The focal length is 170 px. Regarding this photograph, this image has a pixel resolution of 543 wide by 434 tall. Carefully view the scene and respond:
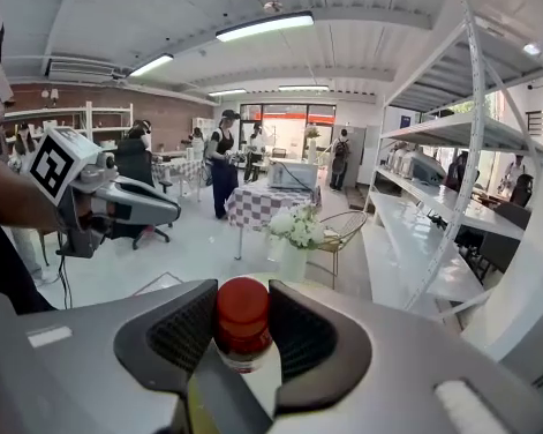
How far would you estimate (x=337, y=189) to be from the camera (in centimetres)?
487.8

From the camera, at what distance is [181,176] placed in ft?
8.084

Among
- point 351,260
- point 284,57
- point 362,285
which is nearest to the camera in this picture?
point 362,285

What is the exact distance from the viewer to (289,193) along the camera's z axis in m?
1.502

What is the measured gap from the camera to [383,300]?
1.269 m

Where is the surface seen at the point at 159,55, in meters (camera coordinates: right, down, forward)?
(-1.654, -2.462, 1.650)

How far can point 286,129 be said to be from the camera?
491.9 centimetres

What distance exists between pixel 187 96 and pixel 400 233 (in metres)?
5.721

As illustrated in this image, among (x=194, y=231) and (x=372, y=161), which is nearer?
(x=194, y=231)

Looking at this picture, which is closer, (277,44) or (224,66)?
(277,44)

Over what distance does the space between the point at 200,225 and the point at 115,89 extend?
405.9 centimetres

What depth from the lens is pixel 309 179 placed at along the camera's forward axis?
5.132ft

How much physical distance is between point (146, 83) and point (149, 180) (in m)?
3.636

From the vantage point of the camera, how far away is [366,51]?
1995mm

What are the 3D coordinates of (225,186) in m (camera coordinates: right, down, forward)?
(-0.640, -0.421, 2.337)

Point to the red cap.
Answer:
[244, 317]

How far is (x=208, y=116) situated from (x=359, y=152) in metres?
5.116

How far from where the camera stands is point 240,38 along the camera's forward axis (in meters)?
1.879
